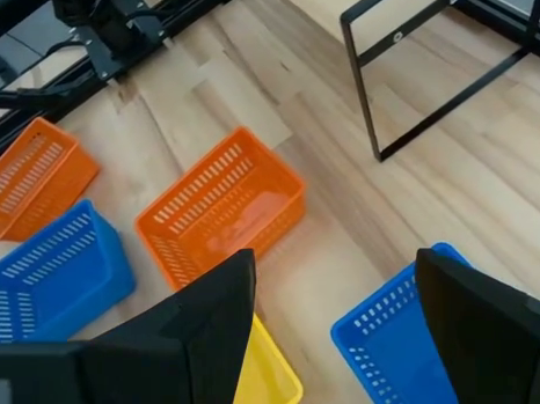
Would you say the end effector should go up or down, in its camera view, to point directly at the yellow basket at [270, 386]? down
How far ahead, along the approach direction, is the yellow basket from the gripper fingers? I need it in inches. 6.1 inches
Must the jaws be moved left so they line up with the yellow basket? (yes/no) yes
